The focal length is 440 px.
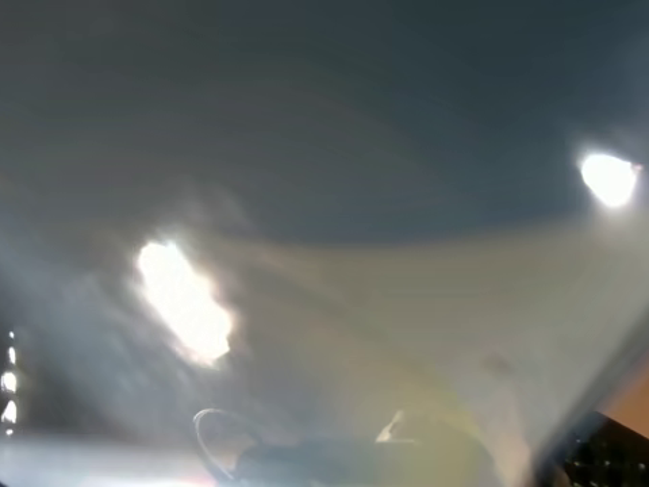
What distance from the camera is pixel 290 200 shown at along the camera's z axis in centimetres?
23.3

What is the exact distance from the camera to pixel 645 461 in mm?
63

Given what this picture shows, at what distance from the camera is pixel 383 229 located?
0.788ft

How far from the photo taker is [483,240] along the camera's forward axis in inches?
9.93

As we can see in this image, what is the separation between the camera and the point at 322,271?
9.54 inches

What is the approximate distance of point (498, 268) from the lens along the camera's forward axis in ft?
0.841

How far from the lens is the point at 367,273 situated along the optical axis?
0.244 meters

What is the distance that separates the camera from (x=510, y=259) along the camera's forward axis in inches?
10.13

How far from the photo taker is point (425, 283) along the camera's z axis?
24.9 cm
